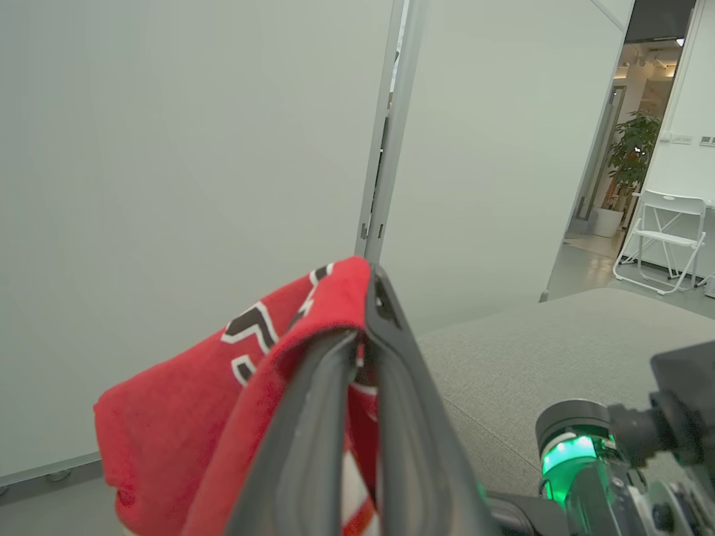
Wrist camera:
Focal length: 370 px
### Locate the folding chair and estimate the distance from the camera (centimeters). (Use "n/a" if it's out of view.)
(661, 230), 325.7cm

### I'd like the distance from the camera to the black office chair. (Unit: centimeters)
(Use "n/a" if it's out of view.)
n/a

